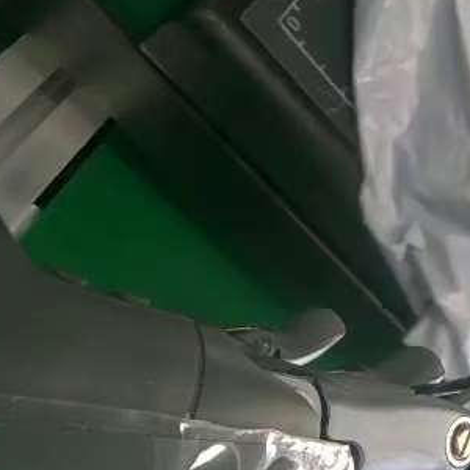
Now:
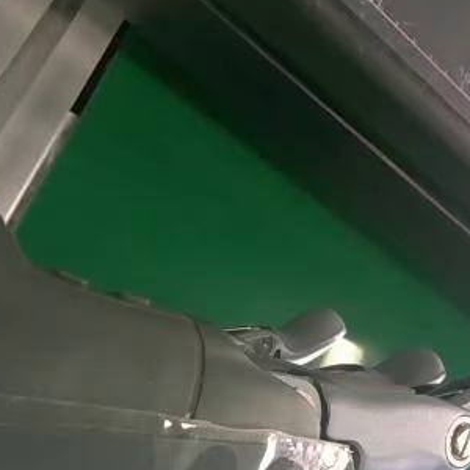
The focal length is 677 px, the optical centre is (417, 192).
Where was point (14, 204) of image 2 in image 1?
out of view
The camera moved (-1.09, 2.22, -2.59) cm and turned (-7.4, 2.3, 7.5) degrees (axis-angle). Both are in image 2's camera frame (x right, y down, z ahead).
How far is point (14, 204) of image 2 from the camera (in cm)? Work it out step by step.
Match in image 1: out of view, so can't triangulate
Depth ≈ 22.2 cm
